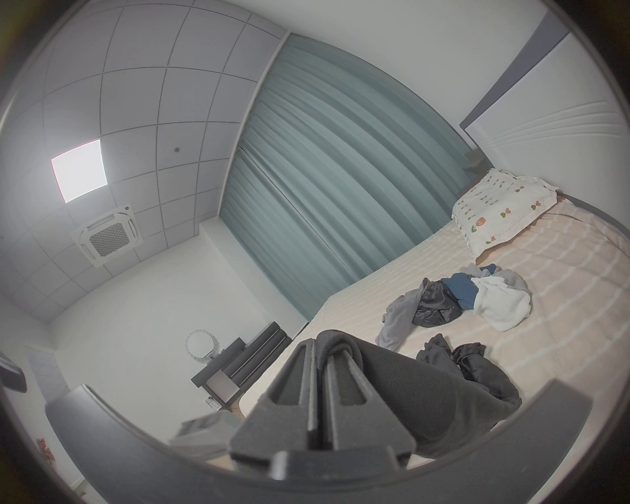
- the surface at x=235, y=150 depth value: 2.20 m.
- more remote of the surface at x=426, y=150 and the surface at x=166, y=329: The surface at x=166, y=329.
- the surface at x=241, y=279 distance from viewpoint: 2.90 m.
